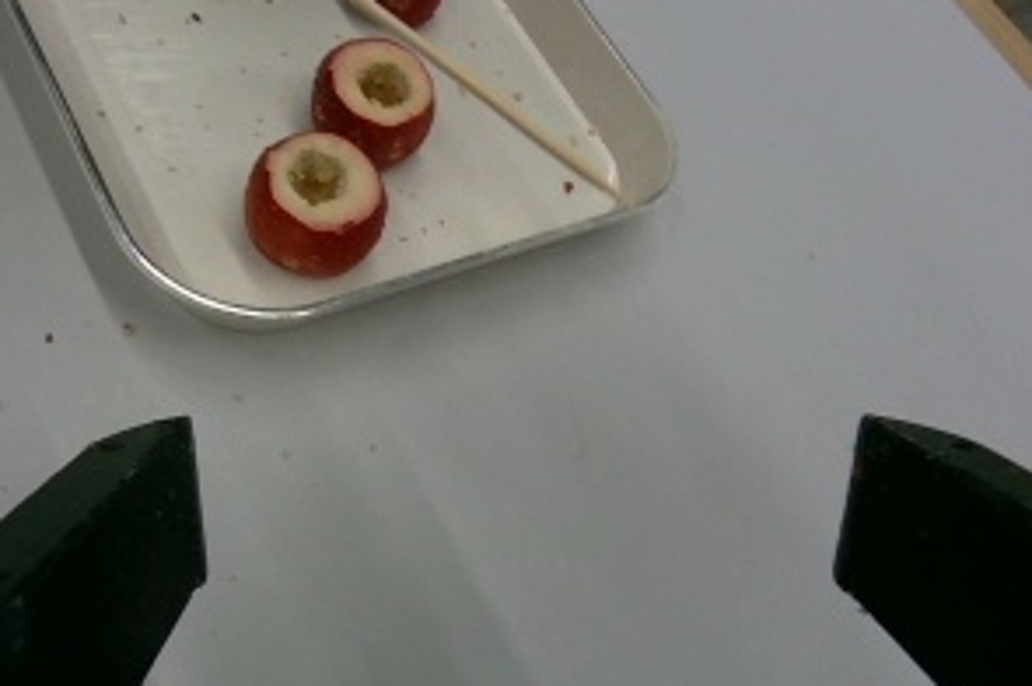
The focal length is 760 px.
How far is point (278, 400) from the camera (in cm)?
16.2
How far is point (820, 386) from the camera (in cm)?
21.7
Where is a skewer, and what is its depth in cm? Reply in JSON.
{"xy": [460, 71], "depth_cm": 21.7}
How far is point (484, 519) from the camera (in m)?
0.17
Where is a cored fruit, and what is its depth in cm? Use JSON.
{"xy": [313, 190], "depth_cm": 16.6}
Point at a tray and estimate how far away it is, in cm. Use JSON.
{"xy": [176, 57], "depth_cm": 18.8}
